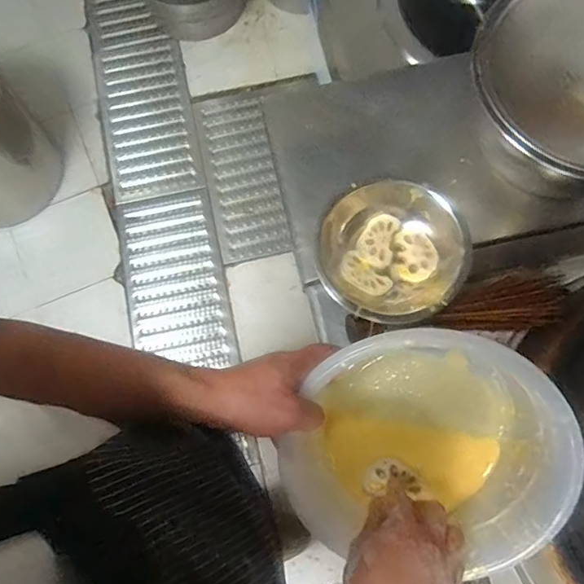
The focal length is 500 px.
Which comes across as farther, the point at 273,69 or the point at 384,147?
the point at 273,69

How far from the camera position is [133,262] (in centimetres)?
141.9

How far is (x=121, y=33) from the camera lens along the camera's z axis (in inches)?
59.04

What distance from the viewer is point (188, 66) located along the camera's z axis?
153.4 centimetres

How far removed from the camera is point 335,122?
2.450ft

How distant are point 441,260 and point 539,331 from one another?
0.160 m

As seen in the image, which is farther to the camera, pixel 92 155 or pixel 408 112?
pixel 92 155

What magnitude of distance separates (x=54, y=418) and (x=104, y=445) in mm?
41

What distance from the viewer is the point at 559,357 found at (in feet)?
2.109

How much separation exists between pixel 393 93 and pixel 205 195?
86.3 centimetres

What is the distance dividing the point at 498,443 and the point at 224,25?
1.483m

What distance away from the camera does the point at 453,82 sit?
0.693 meters

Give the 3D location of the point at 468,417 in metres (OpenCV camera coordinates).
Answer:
(0.186, 0.132, 0.535)

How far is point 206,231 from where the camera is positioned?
1.466m

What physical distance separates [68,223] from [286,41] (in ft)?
2.848

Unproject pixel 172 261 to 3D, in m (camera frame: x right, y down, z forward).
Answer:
(-0.349, -0.090, 1.434)

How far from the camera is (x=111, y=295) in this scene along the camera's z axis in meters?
1.362

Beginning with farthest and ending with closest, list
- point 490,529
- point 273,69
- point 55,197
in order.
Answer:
1. point 273,69
2. point 55,197
3. point 490,529

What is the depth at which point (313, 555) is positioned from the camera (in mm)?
1280

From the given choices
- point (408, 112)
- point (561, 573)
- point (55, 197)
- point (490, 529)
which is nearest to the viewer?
point (490, 529)

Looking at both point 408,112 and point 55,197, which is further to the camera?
point 55,197

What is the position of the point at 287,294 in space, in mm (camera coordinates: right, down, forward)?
(-14, 6, 1407)

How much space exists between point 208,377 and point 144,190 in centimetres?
117.0
